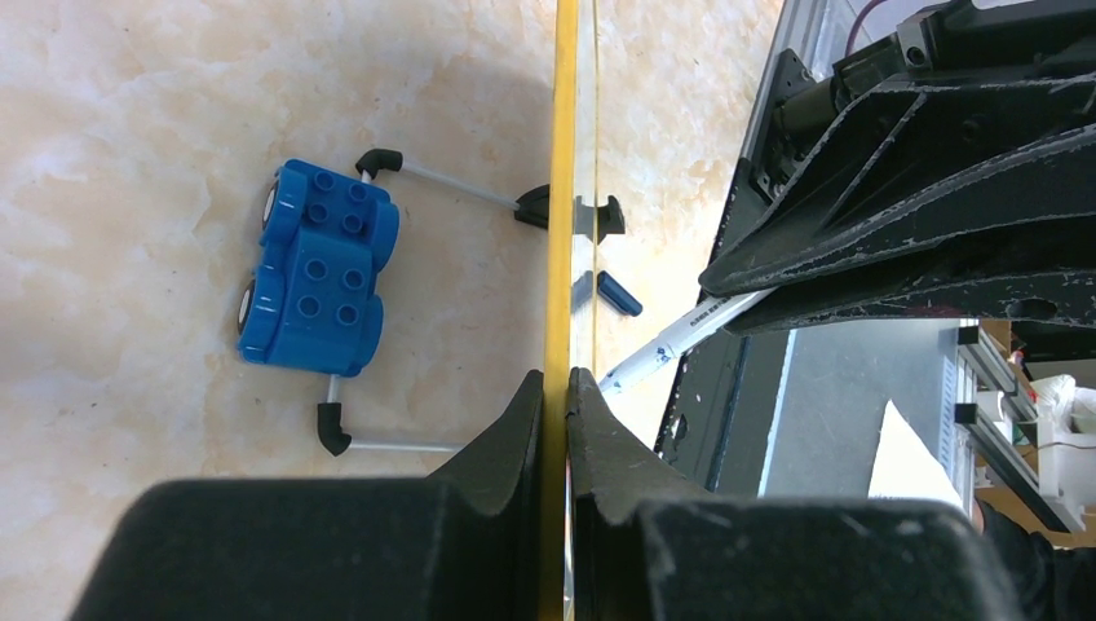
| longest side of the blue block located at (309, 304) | 9.1 cm |
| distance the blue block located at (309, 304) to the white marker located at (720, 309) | 16.7 cm |
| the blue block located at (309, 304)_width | 4.9 cm |
